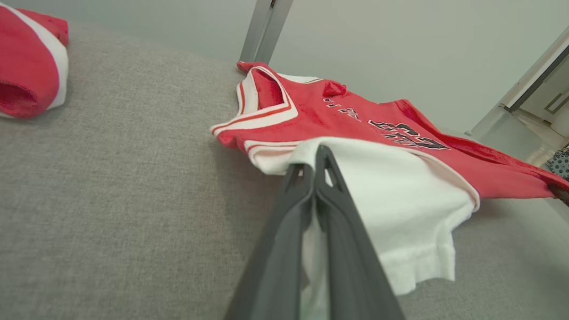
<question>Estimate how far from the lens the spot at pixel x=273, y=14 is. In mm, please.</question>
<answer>I'd estimate 595 millimetres.</answer>
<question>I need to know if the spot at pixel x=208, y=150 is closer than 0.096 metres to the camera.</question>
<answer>no</answer>
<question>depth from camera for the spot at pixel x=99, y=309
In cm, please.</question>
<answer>Looks like 12.3 centimetres.</answer>
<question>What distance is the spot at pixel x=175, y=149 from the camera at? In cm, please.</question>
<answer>19.8 centimetres from the camera.</answer>
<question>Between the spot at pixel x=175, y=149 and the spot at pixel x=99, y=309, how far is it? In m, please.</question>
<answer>The distance is about 0.106 metres.</answer>
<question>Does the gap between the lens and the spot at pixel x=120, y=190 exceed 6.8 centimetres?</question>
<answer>yes</answer>
